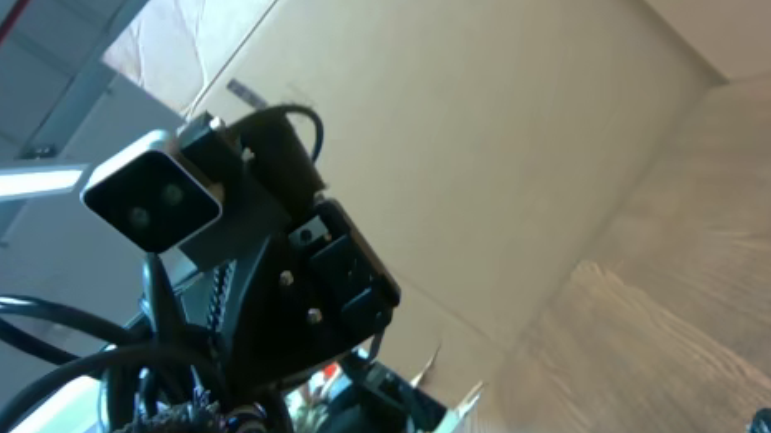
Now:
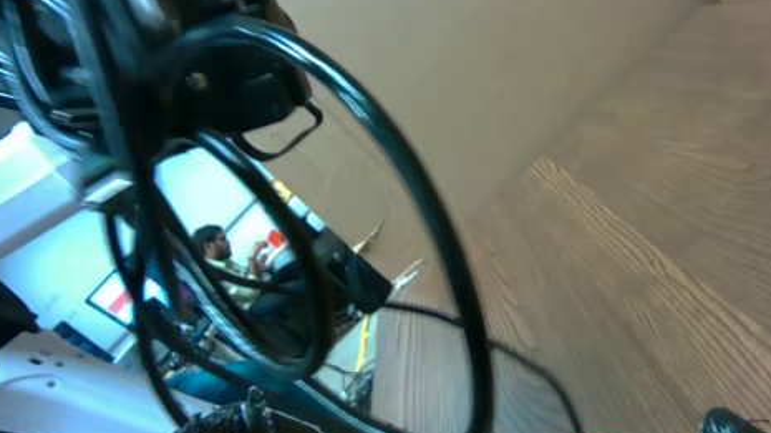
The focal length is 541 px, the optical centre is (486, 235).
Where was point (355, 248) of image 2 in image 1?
[412, 381]
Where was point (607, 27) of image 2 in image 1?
[623, 125]
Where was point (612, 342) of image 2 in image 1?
out of view
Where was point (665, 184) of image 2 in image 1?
[721, 278]
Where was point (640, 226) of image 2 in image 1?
[706, 327]
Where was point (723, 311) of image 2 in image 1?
out of view
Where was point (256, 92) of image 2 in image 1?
moved
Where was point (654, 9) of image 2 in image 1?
[664, 100]
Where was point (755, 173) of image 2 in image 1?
out of view
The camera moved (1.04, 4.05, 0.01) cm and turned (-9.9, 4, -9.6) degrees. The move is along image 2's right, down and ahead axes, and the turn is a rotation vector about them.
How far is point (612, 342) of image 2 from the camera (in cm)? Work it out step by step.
In image 1: out of view, so can't triangulate
Depth by eye ≈ 49.5 cm
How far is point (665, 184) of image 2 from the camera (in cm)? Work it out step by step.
In image 1: (721, 278)
Lens distortion: small
With the camera's turn undone = (721, 278) rotated by (9.9, -4, 9.6) degrees = (674, 219)
Shift in y = 219 − 184 = 35 px
Pixels from centre = 219 − 235 = -16 px
Depth = (focal length × move down − pixels from centre × move ahead) ÷ shift = (541 × 4.05 − (-16) × 0.01) ÷ 35 = (2191.05 − (-0.16)) ÷ 35 = 2191.21 ÷ 35 = 62.6 cm
